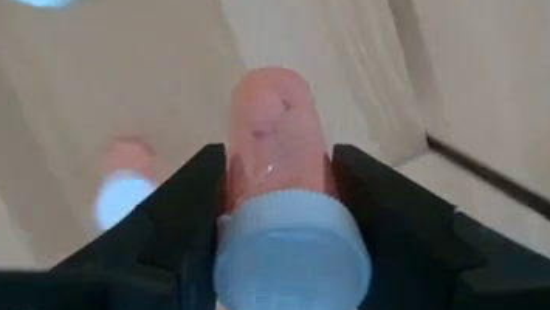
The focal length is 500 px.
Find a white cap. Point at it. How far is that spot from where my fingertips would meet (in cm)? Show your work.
Where the fingertips would meet: pixel (277, 170), depth ~ 10.9 cm
White cap: pixel (295, 262), depth ~ 7.8 cm
Forward = object depth - fingertip depth = 7.8 - 10.9 = -3.1 cm
Right of the fingertips ~ 0.0 cm
Down from the fingertips ~ 0.9 cm
Distance = sqrt(forward**2 + right**2 + down**2) = sqrt((-3.1)**2 + 0.0**2 + 0.9**2) = 3.2 cm
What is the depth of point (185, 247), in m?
0.063
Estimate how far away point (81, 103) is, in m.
0.247
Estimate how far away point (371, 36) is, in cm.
27.3
